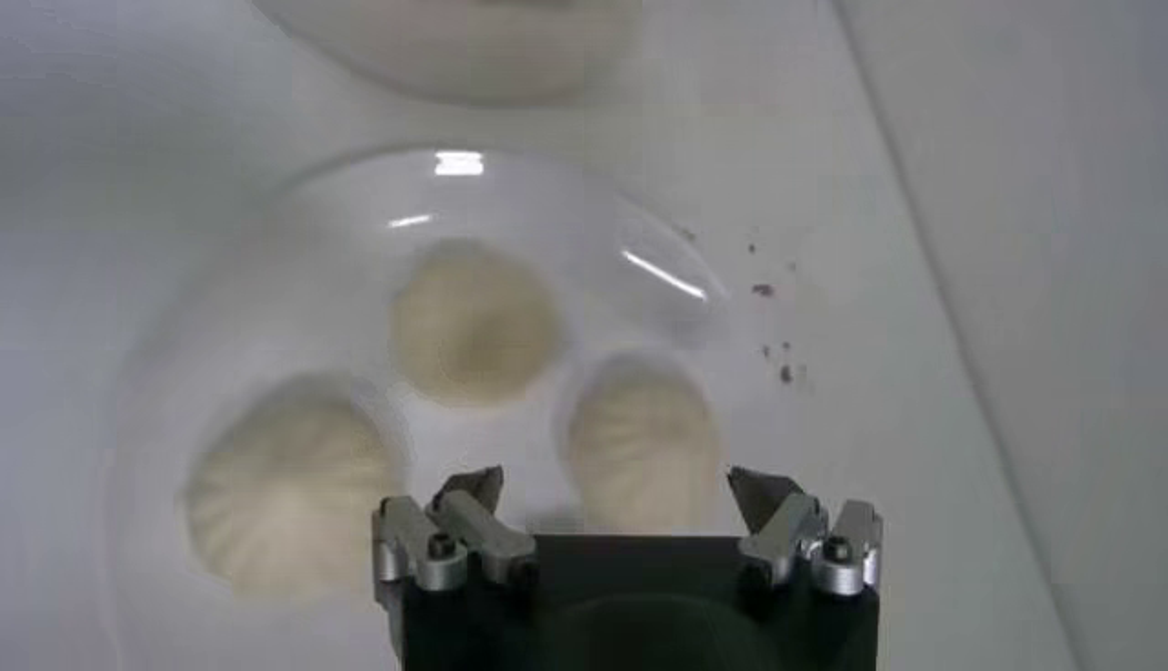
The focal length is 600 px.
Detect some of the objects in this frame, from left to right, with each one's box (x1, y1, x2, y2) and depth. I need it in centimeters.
clear plate: [104, 150, 783, 671]; 28.8 cm
white steamed bun: [184, 401, 400, 598]; 22.5 cm
white steamed bun: [391, 241, 560, 405]; 31.8 cm
white steamed bun: [568, 365, 721, 534]; 32.8 cm

